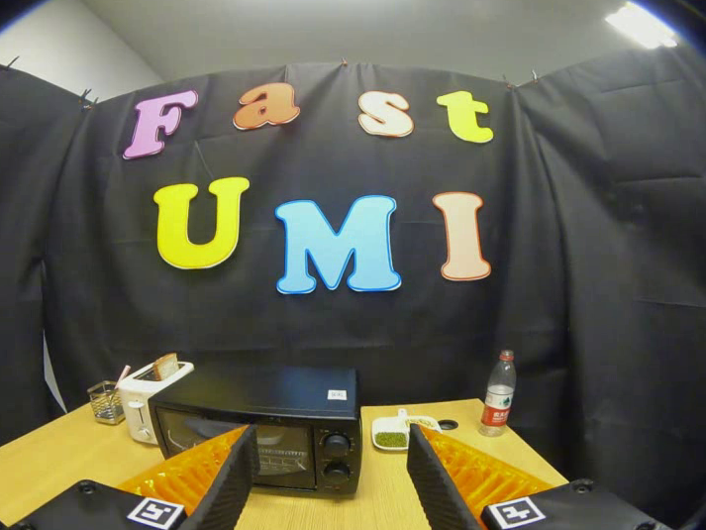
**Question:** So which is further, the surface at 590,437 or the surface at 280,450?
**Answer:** the surface at 590,437

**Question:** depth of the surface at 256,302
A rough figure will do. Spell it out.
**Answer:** eight hundred ninety millimetres

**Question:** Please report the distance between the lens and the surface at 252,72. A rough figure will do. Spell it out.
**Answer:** one thousand nineteen millimetres

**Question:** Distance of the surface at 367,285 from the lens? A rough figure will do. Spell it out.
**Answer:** nine hundred twenty-one millimetres

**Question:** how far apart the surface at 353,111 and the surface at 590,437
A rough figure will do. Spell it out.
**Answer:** one thousand four hundred fifty-two millimetres

